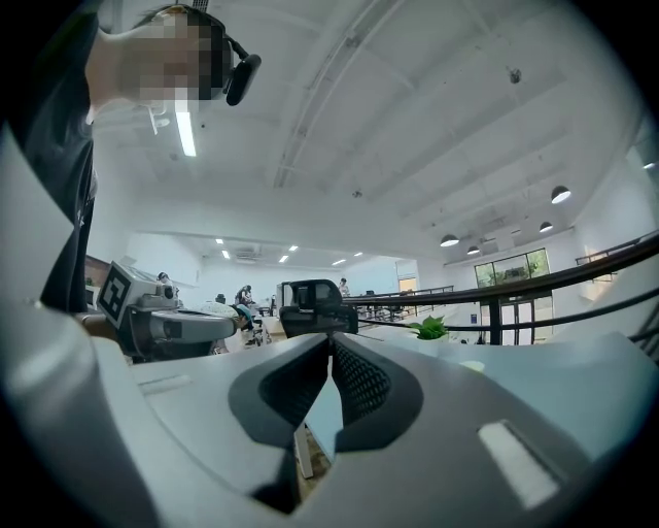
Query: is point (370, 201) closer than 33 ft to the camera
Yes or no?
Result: yes
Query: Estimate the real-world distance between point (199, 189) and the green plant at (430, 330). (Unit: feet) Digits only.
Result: 13.4
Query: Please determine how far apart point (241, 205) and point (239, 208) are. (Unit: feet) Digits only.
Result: 0.3
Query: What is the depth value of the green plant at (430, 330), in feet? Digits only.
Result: 1.8
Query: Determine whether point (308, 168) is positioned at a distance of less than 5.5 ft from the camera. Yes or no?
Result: no
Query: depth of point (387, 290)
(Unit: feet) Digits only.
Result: 17.2
